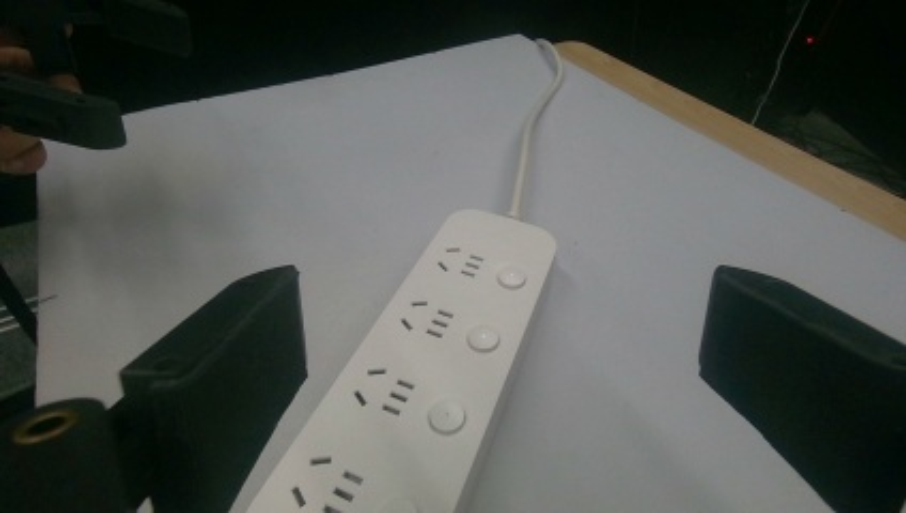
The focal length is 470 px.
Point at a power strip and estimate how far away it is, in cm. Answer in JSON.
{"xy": [387, 449], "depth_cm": 18.0}
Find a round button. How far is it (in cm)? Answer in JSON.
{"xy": [447, 411], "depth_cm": 19.0}
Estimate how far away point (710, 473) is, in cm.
20.8
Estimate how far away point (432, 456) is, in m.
0.18
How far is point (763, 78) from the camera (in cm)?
158.8
